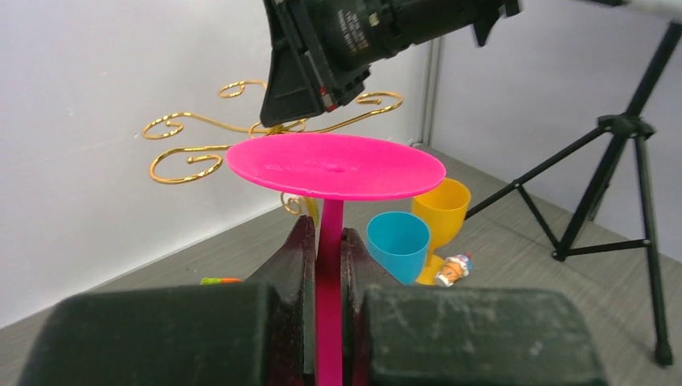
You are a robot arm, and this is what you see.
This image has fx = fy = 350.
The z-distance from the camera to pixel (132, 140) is 564 mm.
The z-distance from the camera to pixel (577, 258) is 615 mm.
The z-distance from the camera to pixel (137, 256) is 651 mm.
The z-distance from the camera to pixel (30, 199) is 513 mm.
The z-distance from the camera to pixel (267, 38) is 628 mm.
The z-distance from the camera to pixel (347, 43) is 248 mm.
